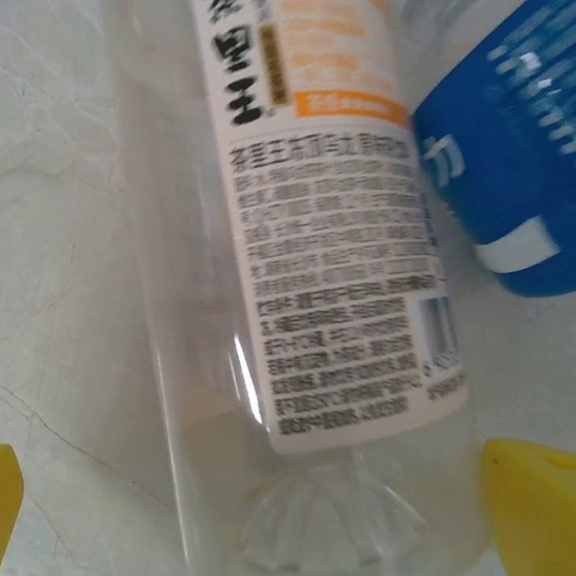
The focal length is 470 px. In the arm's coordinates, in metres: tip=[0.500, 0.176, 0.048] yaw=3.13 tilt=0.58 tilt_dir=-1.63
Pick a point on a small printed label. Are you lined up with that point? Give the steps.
Small printed label: at (358, 365)
Spot straight below the gripper: (242, 438)
Gap right in the image ~ 0.017 m
Gap up in the image ~ 0.020 m
Image right, in the arm's axes = (cos(yaw), sin(yaw)) = (cos(3.13), sin(3.13)) = (-1.000, 0.012)
Image up, in the arm's axes = (-sin(yaw), cos(yaw)) = (-0.012, -1.000)
Move = gap right * image right + gap up * image up = 0.017 * (-1.000, 0.012) + 0.020 * (-0.012, -1.000) = (-0.017, -0.020) m
Goal = tip + move = (0.500, 0.176) + (-0.017, -0.020) = (0.483, 0.156) m
Distance to move = sqrt((-0.017)**2 + (-0.020)**2) = 0.026 m
Lined up (within 0.02 m)? 0.026 >= 0.02, so no
